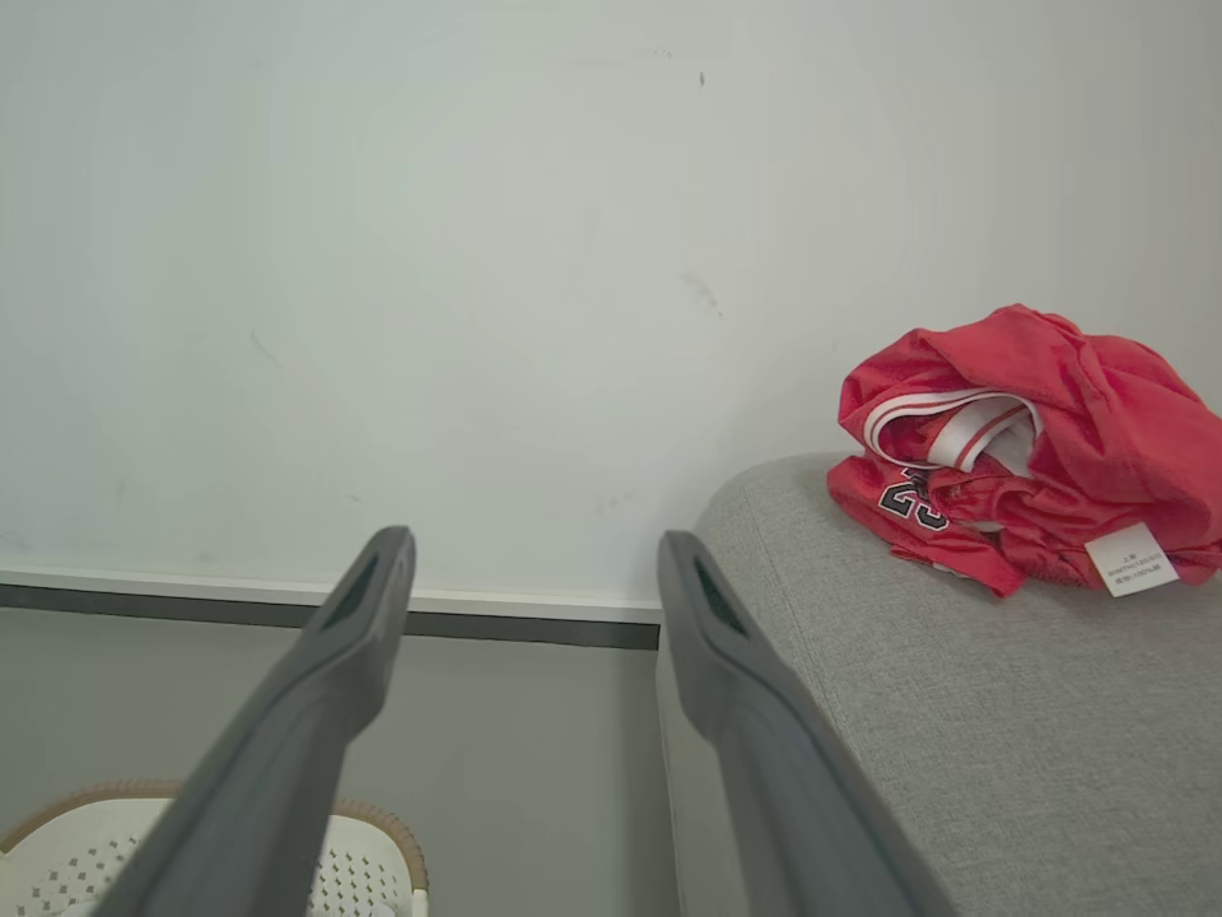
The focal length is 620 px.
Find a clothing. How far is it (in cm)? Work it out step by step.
Pixel: (1040, 437)
Edge pixels: (1044, 314), (1061, 581)
Size in pixels = √((1061 − 1044)² + (581 − 314)²) = 268 px
True size ≈ 13.3 cm
Depth = focal length × true size ÷ size in pixels = 620 × 13.3 ÷ 268 = 30.8 cm
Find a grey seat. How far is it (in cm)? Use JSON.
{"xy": [1102, 740], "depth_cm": 23.2}
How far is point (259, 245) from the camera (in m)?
0.56
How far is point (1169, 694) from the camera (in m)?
0.24
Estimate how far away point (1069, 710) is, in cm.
24.7
